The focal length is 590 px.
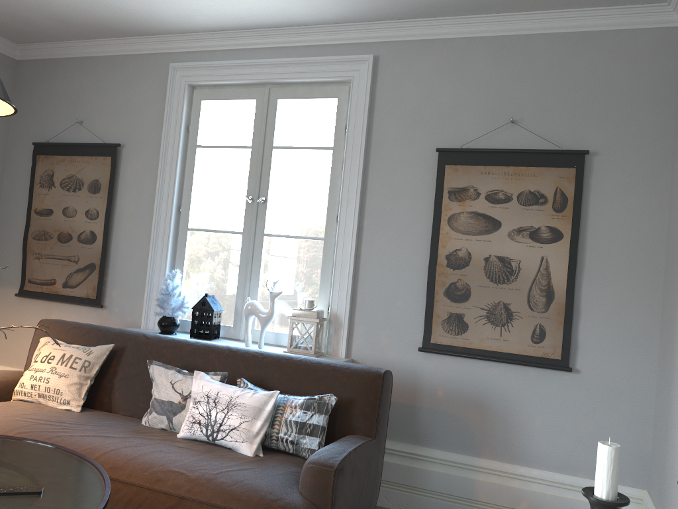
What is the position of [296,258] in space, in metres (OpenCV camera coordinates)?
(-0.26, 0.05, 3.62)

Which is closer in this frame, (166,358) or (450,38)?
(166,358)

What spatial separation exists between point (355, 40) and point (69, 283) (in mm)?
2561

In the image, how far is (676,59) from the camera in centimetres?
294

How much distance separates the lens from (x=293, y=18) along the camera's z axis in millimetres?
3482

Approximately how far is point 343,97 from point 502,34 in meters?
0.98

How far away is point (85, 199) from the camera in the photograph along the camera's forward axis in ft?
13.5

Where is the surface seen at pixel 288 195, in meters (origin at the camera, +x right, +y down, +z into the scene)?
(-0.32, -0.35, 3.67)

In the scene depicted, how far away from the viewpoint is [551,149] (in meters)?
3.07

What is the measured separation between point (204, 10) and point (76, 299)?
2.12 m

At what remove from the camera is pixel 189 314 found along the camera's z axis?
3858mm

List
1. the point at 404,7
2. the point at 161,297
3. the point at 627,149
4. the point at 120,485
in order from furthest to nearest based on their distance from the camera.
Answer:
the point at 161,297 → the point at 404,7 → the point at 627,149 → the point at 120,485

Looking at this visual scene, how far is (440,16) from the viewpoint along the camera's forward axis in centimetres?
328

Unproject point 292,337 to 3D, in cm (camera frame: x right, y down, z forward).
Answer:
(-26, 50, 336)

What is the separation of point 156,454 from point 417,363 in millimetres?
1478

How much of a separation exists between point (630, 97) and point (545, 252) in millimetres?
896

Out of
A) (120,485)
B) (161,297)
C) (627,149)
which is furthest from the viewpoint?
(161,297)

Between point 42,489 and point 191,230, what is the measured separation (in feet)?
7.36

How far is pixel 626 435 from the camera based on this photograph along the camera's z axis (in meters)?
2.90

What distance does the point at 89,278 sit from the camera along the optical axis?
13.3 feet

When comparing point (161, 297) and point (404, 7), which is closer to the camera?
point (404, 7)

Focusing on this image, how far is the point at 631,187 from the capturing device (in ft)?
9.74

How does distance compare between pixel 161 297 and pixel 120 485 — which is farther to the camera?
pixel 161 297
